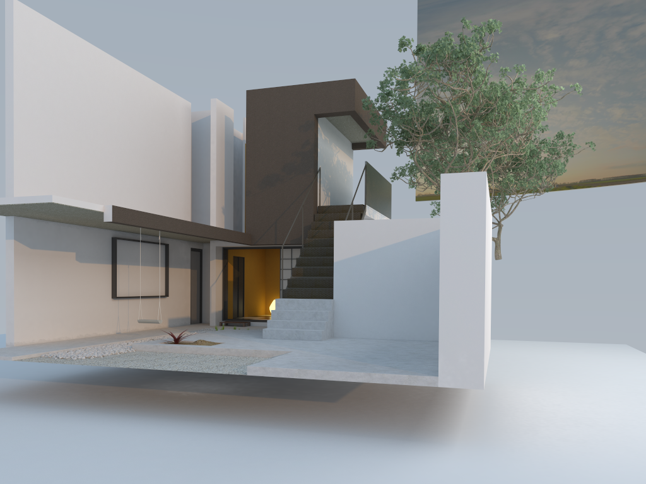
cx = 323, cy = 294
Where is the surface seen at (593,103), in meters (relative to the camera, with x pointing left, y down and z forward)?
(-10.14, -7.15, 20.85)

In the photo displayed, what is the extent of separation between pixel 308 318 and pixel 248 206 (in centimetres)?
431

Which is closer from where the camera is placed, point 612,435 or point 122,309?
point 612,435

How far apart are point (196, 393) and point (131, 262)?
457cm

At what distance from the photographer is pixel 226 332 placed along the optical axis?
1167cm

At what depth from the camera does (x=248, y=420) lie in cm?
721

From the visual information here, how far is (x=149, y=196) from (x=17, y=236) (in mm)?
3889

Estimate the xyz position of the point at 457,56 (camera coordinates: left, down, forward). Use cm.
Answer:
(-228, -403, 942)

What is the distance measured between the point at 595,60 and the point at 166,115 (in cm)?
1638

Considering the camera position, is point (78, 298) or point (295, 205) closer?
point (78, 298)

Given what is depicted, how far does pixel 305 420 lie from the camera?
23.8ft

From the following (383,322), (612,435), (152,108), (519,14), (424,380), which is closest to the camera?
(424,380)

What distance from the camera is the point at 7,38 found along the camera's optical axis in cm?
930

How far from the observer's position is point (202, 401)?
834 cm

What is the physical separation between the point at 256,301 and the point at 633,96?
15375 mm

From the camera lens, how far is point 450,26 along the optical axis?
78.3 ft

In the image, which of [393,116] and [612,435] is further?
[393,116]

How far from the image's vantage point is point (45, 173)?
9940 millimetres

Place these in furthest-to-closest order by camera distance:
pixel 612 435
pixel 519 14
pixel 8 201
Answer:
pixel 519 14, pixel 8 201, pixel 612 435

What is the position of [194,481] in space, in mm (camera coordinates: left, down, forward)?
(1148, 1669, 4979)

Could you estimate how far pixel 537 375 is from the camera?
11063 mm

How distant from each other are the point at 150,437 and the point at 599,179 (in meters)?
19.8

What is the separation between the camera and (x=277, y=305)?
35.8 feet
